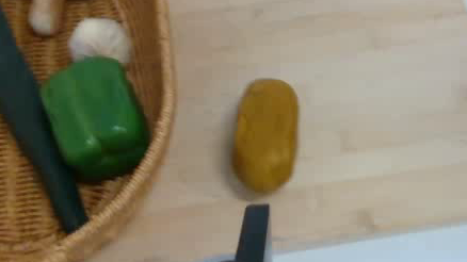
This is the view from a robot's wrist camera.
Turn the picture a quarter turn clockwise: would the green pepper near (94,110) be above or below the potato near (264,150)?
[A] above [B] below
[A] above
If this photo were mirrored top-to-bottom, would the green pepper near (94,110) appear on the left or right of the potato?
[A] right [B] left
[B] left
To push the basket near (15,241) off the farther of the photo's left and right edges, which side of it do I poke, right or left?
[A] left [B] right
[A] left
